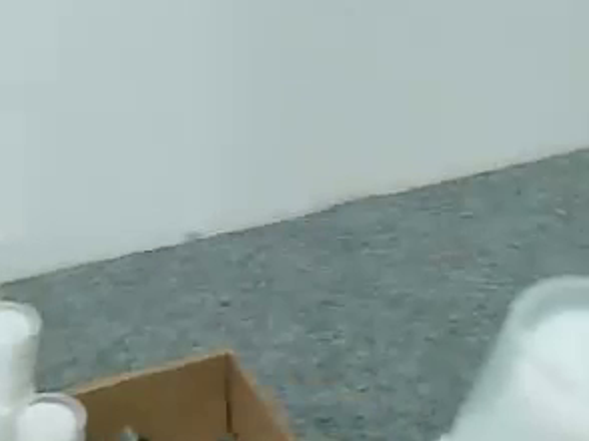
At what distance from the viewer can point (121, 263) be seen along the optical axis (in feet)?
1.863

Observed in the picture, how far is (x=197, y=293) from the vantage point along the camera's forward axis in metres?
0.544

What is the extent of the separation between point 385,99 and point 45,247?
0.235m

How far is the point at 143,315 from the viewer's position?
1.717ft

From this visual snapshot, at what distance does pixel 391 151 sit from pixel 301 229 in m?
0.081

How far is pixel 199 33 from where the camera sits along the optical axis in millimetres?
519

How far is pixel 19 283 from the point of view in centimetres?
54.9

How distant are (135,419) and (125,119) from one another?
198 millimetres

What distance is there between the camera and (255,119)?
1.842 ft

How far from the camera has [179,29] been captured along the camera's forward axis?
51.2 centimetres

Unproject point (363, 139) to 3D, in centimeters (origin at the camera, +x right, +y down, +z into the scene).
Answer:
(4.5, -5.3, 60.4)

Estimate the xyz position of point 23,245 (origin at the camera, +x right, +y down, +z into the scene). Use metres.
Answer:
(-0.164, 0.015, 0.540)

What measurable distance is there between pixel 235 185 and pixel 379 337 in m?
0.142

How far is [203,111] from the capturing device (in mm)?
544

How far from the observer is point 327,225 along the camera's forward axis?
24.00 inches

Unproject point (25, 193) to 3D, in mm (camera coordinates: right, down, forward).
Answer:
(-157, -16, 522)

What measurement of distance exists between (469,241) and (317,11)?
6.92 inches

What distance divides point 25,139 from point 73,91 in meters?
0.039
